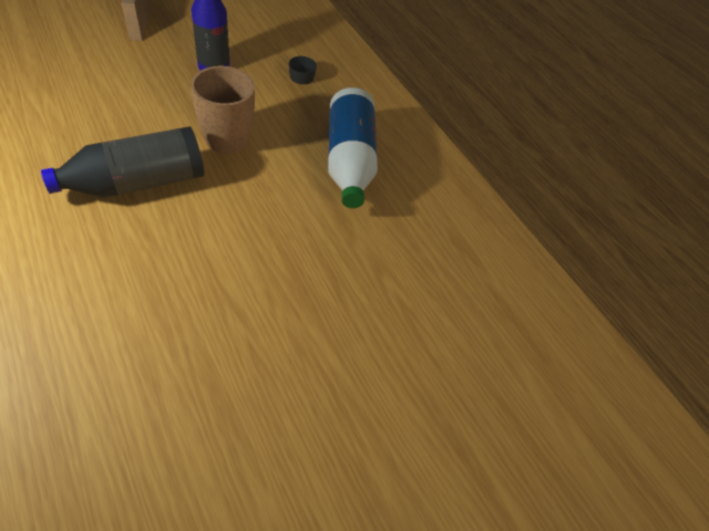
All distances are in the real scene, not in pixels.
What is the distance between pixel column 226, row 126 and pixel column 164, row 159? approx. 9.7 centimeters
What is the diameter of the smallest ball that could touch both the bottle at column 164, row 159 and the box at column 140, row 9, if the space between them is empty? approx. 27.8 centimeters
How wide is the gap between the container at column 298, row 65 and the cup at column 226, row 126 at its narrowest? approx. 13.6 centimeters
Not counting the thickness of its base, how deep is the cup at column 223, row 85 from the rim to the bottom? approx. 9.1 centimeters
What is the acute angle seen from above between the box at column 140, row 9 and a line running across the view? approx. 85°
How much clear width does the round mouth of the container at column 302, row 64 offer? approx. 4.4 centimeters
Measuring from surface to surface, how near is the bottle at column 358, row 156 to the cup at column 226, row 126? approx. 10.9 centimeters
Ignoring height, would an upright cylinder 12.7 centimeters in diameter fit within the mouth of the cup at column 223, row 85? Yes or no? no
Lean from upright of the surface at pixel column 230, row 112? approx. 1°
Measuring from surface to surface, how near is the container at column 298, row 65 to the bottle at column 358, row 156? approx. 9.3 centimeters
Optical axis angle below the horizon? approx. 55°
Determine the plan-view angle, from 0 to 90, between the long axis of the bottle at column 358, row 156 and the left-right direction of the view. approx. 90°
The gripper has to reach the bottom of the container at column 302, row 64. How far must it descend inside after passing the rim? approx. 1.8 centimeters
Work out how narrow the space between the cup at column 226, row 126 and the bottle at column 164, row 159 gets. approx. 1.9 centimeters
